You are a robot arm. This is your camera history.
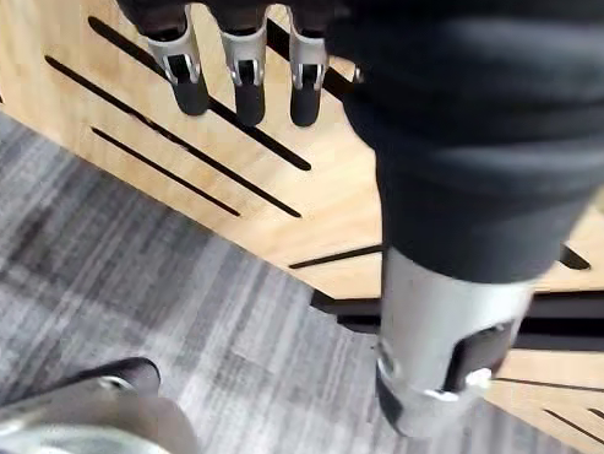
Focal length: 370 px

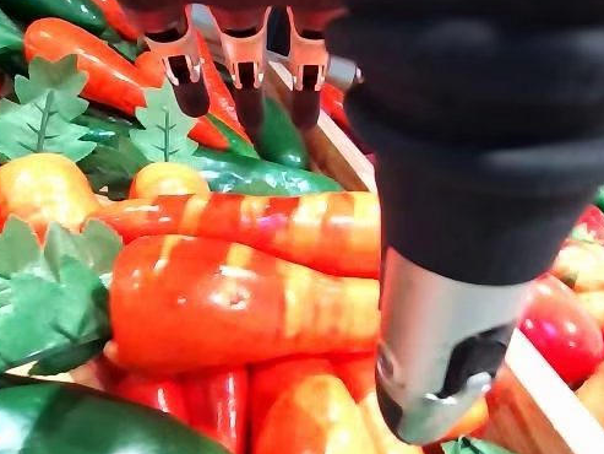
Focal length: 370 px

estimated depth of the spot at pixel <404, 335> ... 8 centimetres
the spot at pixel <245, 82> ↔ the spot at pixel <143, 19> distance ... 7 centimetres
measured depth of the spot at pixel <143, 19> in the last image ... 10 centimetres
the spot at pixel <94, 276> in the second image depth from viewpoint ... 11 centimetres
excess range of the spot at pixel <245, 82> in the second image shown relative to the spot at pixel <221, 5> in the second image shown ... 9 centimetres
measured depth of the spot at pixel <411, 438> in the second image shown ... 8 centimetres
